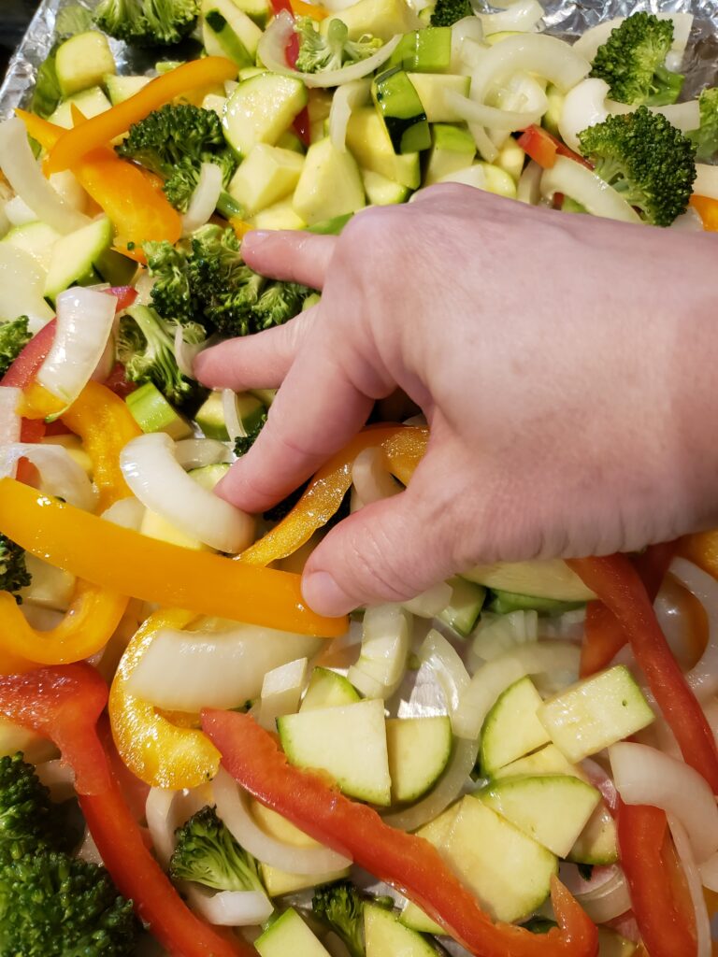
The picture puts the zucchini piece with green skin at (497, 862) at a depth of 27.0 cm.
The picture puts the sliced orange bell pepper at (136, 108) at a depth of 34.3 cm.
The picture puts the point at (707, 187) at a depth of 34.9 cm.
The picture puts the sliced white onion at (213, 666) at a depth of 28.5 cm.
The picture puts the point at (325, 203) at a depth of 33.2 cm.
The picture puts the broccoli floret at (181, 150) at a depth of 34.1 cm.
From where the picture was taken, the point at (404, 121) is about 33.5 cm away.
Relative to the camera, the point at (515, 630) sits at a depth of 30.2 cm.
